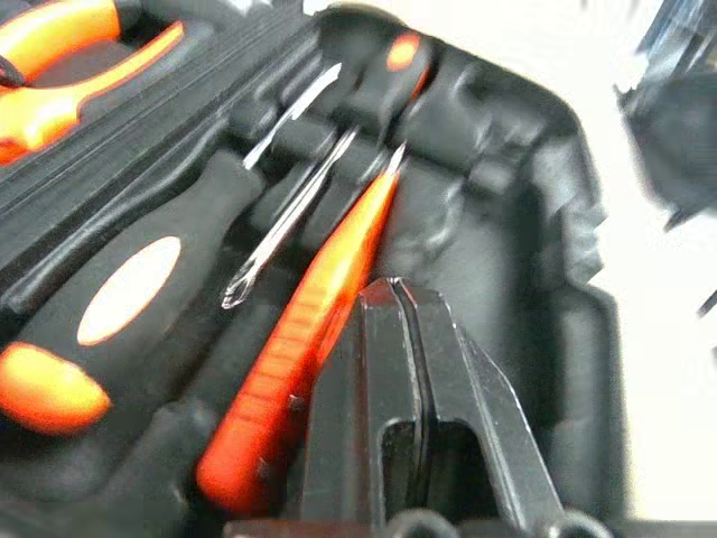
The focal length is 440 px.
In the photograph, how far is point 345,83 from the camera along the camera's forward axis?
18.5cm

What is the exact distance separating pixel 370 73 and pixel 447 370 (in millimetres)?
150

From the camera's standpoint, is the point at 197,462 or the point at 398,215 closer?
the point at 197,462

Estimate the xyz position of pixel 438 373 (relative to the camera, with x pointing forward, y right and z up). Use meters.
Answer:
(0.062, 0.012, -0.014)

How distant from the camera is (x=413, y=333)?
0.069 metres

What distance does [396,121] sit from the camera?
0.560 ft

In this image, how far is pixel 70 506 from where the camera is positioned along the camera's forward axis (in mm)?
83

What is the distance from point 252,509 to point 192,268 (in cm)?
6.0

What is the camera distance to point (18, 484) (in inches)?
3.47

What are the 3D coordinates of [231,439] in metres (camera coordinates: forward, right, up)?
(0.082, -0.023, -0.031)

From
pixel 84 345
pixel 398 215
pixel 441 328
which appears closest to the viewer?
pixel 441 328

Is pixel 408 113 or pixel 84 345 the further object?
pixel 408 113

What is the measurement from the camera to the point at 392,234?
0.134 metres

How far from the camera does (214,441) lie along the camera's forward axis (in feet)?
0.270

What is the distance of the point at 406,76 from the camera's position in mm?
178

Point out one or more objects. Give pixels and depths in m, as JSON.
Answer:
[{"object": "thin orange screwdriver", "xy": [319, 315], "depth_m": 0.097}]

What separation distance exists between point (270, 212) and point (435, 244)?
0.165 feet
